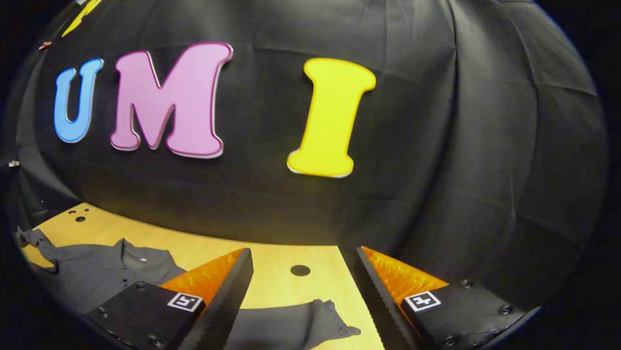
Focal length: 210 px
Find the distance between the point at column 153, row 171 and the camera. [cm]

42.7

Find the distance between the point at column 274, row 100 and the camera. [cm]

40.9

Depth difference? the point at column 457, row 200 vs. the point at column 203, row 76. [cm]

10.6

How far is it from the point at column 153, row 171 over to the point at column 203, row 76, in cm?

30.6

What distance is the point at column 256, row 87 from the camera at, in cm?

39.1

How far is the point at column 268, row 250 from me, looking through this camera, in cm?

56.4

